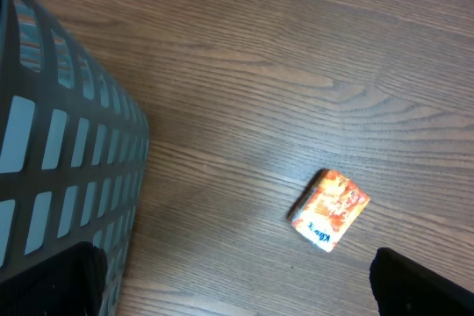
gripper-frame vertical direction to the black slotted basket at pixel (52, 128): up
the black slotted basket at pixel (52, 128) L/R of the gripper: left
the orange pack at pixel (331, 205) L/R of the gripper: right
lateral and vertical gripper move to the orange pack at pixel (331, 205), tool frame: 10.2 cm to the right; 10.6 cm down
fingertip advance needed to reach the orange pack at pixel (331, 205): 18.0 cm
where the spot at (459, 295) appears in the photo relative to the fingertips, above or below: below
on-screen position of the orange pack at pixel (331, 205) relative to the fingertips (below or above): above
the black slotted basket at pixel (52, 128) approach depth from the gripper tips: 4.2 cm
